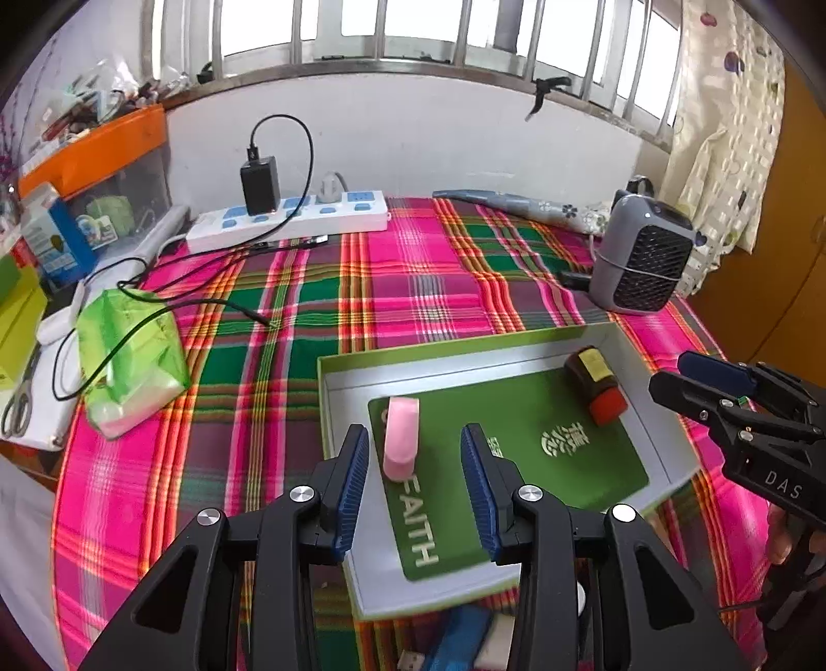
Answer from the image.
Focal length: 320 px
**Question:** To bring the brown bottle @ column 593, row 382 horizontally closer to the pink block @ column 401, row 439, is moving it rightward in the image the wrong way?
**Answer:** Yes.

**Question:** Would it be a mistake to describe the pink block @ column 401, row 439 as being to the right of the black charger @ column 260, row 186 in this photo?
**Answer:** No.

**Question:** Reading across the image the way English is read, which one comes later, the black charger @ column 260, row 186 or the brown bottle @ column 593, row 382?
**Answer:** The brown bottle.

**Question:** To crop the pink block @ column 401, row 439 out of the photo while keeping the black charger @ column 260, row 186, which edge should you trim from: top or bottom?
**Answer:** Bottom.

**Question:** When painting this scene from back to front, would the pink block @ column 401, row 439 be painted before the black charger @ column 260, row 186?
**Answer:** No.

